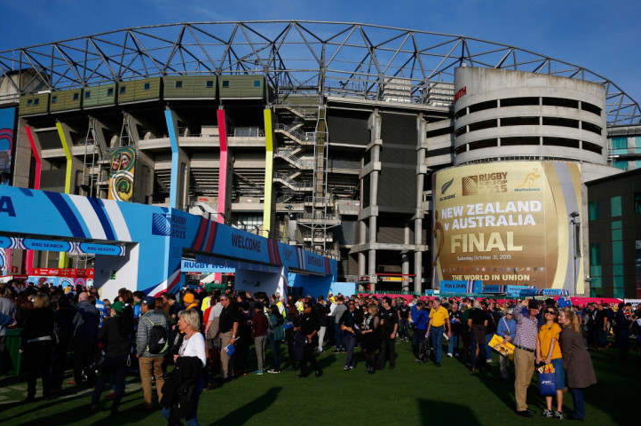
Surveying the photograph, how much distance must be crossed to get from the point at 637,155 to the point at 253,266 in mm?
75017

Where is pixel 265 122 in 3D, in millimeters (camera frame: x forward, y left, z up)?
(56920, 5892, 9725)

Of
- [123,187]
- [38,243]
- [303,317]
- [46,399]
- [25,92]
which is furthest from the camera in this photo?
[25,92]

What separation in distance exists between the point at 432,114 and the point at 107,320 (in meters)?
61.1

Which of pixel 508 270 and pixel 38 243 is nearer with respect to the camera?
pixel 38 243

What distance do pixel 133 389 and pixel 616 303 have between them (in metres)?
35.2

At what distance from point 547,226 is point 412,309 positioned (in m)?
36.0

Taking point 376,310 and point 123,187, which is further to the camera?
point 123,187

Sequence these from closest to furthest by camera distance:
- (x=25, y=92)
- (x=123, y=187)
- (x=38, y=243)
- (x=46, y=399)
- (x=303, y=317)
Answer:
(x=46, y=399) < (x=303, y=317) < (x=38, y=243) < (x=123, y=187) < (x=25, y=92)

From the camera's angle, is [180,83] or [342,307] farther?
[180,83]

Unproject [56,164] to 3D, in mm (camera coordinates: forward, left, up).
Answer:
(69322, 34677, 6352)

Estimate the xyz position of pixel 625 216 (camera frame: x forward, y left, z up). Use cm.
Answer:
(5137, -2979, -30)

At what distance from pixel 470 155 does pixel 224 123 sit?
1082 inches

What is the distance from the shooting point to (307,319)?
42.6 ft

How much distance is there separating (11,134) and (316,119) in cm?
3792

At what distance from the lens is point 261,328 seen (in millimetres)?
12740

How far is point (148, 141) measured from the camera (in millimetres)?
59493

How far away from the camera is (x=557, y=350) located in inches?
355

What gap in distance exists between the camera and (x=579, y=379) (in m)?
8.62

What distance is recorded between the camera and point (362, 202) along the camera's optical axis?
64.8 m

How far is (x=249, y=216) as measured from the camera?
215ft

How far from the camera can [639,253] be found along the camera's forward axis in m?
49.3

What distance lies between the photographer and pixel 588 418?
9.11 meters
